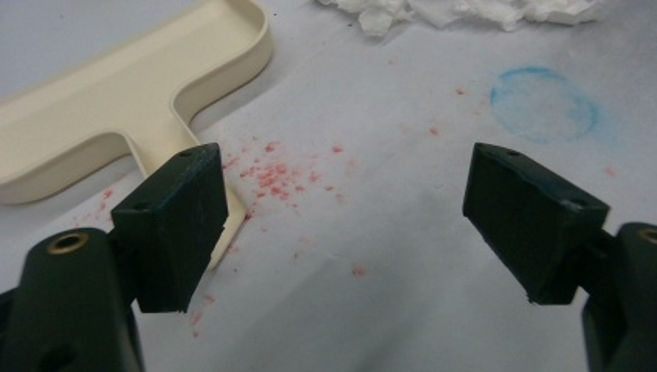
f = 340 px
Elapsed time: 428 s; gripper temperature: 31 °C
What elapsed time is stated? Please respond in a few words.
428 s

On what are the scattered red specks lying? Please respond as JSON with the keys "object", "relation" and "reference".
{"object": "red specks", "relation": "on", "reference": "white surface"}

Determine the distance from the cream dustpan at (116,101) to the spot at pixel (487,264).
0.209 m

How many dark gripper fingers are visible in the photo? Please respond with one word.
Two

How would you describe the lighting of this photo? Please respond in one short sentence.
The lighting is dim and fairly even, with soft shadows.

